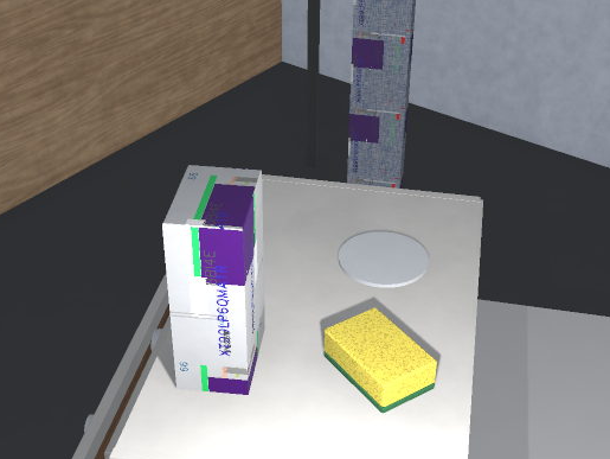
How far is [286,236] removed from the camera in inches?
40.45

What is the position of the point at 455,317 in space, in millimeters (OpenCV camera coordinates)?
(141, 82, 919)

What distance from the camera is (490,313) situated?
70.97 inches

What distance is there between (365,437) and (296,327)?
14.8 cm

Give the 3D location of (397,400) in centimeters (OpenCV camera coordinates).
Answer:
(7.7, 14.2, 81.5)

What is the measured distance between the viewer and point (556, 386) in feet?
5.394

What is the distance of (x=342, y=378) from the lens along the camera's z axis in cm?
84.9

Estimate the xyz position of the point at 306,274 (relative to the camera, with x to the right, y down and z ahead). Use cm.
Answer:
(0.1, 4.5, 97.3)

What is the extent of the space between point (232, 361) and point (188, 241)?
12.1cm

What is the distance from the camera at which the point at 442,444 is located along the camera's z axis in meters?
0.786

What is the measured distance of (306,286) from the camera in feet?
3.140

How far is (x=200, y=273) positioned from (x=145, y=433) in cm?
14.2

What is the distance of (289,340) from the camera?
890 mm

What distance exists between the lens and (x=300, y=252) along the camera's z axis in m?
1.005

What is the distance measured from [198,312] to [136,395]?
0.115 m

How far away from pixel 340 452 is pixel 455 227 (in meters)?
0.347

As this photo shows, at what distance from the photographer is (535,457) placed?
151.2cm
